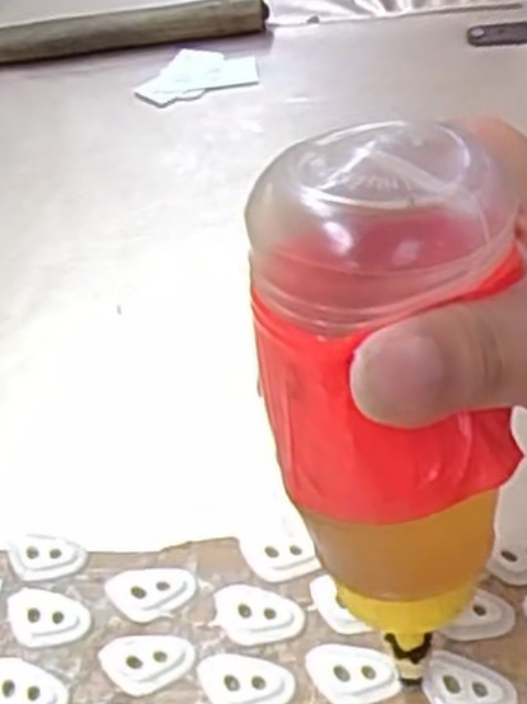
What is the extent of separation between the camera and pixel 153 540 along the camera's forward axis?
34.6cm

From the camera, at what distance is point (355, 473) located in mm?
205

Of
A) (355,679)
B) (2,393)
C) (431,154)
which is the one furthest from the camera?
(2,393)

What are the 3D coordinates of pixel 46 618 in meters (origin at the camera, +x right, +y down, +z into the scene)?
(-0.062, 0.075, 0.302)

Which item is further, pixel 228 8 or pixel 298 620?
pixel 228 8

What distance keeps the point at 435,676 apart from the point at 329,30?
417mm

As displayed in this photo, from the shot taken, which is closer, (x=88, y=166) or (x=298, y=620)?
(x=298, y=620)

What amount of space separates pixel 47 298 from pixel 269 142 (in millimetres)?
147

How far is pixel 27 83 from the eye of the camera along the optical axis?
0.588 m

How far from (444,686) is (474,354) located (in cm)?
11.9

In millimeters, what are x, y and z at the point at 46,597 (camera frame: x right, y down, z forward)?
(-63, 71, 308)

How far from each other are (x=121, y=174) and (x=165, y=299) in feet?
0.334

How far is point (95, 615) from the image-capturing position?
0.993ft

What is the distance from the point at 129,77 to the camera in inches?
22.70

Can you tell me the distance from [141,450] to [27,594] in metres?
0.082

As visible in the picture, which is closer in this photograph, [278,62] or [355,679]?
[355,679]

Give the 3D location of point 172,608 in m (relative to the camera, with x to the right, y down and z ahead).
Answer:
(-0.026, 0.072, 0.302)

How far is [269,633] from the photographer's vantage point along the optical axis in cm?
29.1

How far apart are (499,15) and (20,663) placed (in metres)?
0.442

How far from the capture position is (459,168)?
0.190 meters

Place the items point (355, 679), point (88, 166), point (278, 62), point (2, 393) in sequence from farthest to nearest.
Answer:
point (278, 62) → point (88, 166) → point (2, 393) → point (355, 679)

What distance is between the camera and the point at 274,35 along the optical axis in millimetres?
597

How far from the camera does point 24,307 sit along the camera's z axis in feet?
1.463
